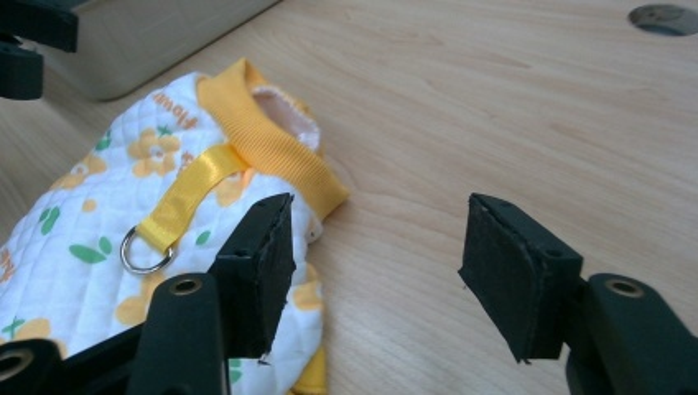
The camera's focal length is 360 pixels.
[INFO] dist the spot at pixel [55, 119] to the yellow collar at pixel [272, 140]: 25.4 cm.
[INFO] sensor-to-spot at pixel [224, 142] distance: 16.4 cm.
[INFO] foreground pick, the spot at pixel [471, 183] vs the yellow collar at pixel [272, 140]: The yellow collar at pixel [272, 140].
